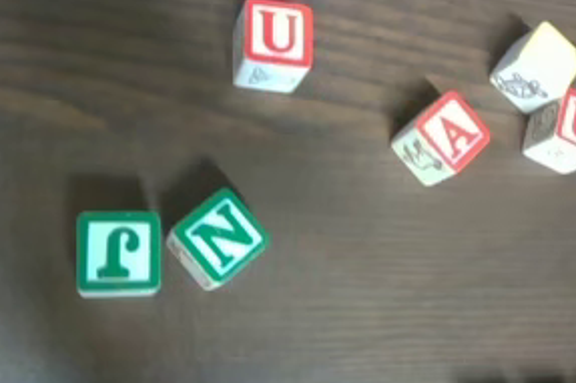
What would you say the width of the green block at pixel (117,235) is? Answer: 3 centimeters
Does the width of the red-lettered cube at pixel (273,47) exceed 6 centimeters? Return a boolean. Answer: false
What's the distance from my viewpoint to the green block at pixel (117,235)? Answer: 25 centimeters
